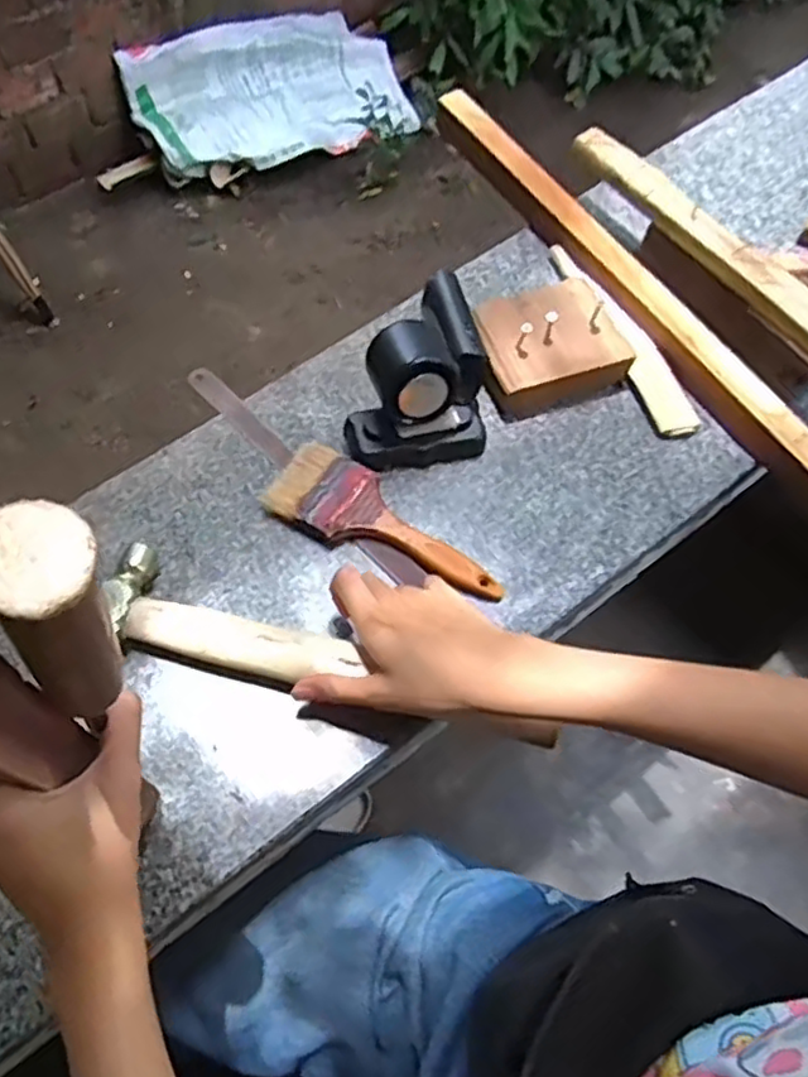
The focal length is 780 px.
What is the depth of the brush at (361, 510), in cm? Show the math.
Edge pixels: (275, 479), (504, 594)
Real span across the view ≈ 19.1 cm
Apparent span = √((504 - 275)² + (594 - 479)²) = 256 px
Depth = focal length · real span / apparent span = 780 · 19.1 / 256 = 58.2 cm
